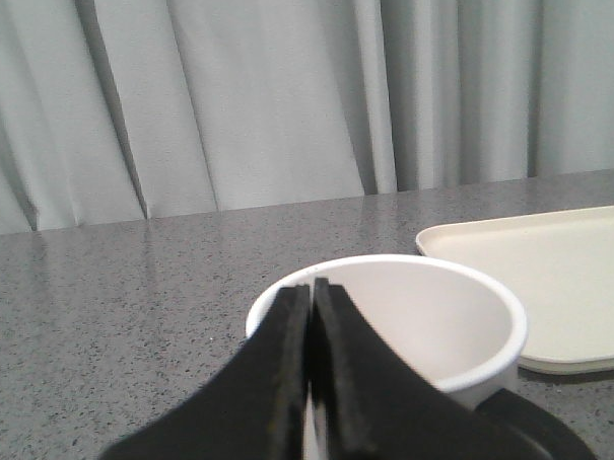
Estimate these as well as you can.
[request] Quick check: how far is the point at <467, 249> from the white mug at <431, 322>? No need to be exact.
[reply] about 10 inches
[request] Looking at this photo, would you say the white mug at <431, 322> is nearer to the camera than the point at <335, 107>?
[reply] yes
[request] So how far away from us is the point at <287, 343> in this picture? No need to be exact.
[reply] about 4 inches
[request] please estimate depth for the point at <158, 41>
No need to be exact.
[reply] about 22 inches
[request] How far away does the point at <537, 28> sit from the point where this was shot? No need to be exact.
[reply] about 25 inches
[request] Measure the point at <335, 107> to the point at <219, 134>, straight line. No need to be exact.
[reply] about 6 inches
[request] depth from camera for the point at <219, 134>
No need to be exact.
[reply] about 25 inches
[request] What's the camera depth reading for the point at <467, 249>? No need to be exact.
[reply] about 17 inches
